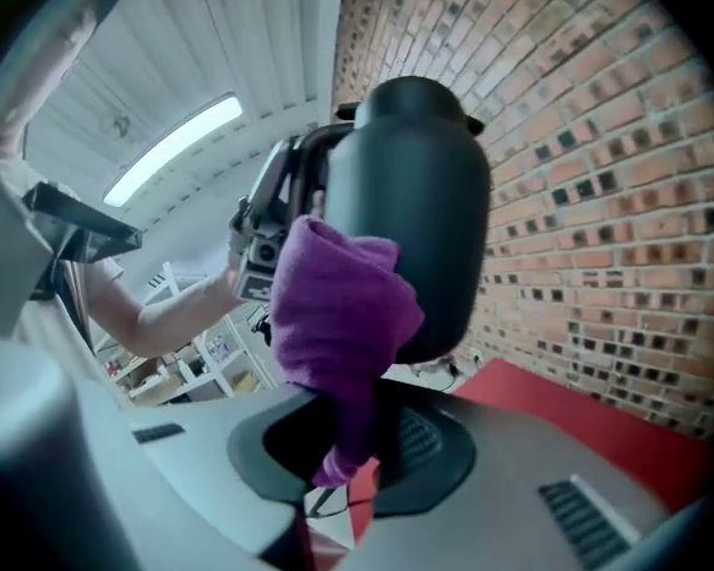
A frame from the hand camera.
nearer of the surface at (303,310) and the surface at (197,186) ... The surface at (303,310)
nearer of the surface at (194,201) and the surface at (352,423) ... The surface at (352,423)
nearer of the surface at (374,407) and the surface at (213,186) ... The surface at (374,407)
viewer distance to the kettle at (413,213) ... 86 millimeters
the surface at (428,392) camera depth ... 86 millimeters
